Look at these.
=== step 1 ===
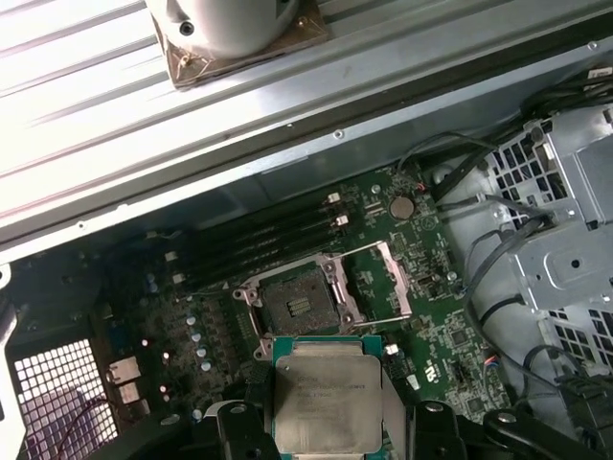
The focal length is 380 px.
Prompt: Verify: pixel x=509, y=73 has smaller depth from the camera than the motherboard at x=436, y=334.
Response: Yes

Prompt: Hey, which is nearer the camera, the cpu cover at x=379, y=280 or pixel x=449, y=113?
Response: Going with pixel x=449, y=113.

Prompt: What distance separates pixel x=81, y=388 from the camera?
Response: I'd say 272 mm.

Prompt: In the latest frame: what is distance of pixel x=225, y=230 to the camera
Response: It's 339 mm away.

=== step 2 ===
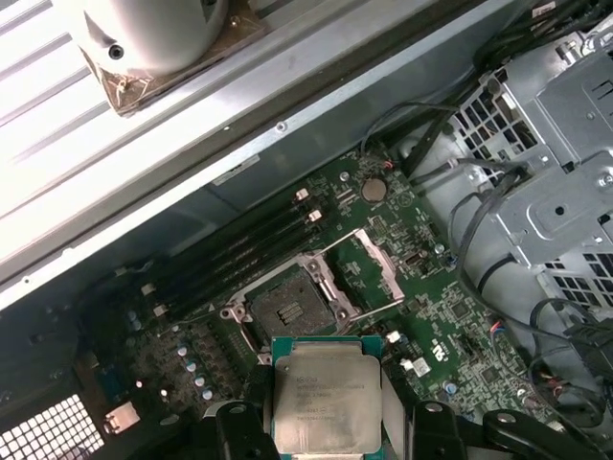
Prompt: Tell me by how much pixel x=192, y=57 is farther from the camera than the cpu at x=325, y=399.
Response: 193 mm, approximately.

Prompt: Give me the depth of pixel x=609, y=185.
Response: It's roughly 240 mm from the lens.

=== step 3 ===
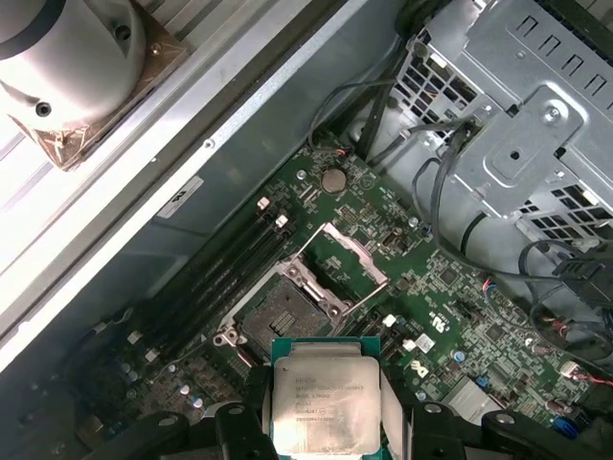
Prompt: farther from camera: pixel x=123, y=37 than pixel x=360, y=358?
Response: Yes

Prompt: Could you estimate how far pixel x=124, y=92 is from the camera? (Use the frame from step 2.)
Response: Depth: 349 mm.

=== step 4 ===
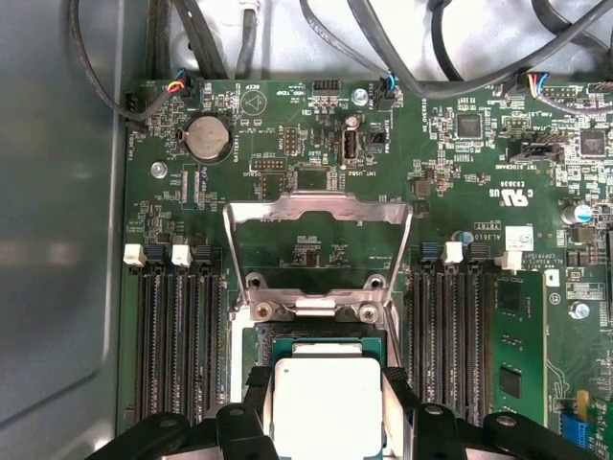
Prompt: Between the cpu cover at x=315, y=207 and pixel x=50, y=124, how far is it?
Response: They're about 107 mm apart.

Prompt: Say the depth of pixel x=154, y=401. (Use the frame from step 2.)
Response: Somewhere near 313 mm.

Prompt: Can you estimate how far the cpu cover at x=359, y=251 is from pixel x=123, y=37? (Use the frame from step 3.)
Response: They're about 276 mm apart.

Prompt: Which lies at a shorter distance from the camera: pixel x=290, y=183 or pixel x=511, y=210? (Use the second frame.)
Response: Pixel x=511, y=210 is the nearer one.

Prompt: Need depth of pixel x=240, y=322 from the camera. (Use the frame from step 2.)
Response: It's roughly 313 mm from the lens.

